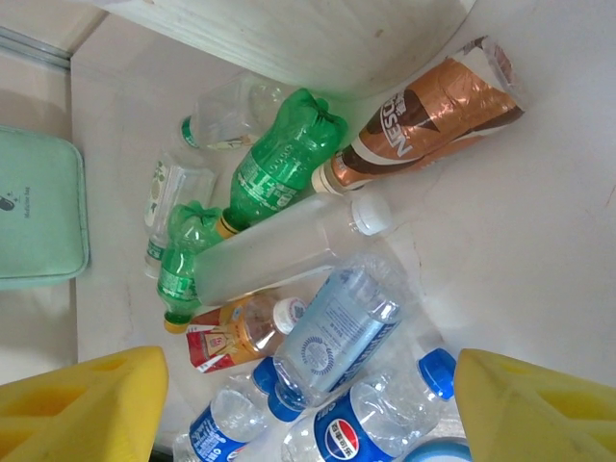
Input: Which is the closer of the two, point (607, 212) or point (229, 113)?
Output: point (607, 212)
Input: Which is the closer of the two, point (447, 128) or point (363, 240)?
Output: point (447, 128)
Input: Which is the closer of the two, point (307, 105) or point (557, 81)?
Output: point (557, 81)
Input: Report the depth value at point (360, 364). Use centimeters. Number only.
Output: 28.6
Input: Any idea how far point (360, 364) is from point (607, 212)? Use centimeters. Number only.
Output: 18.9
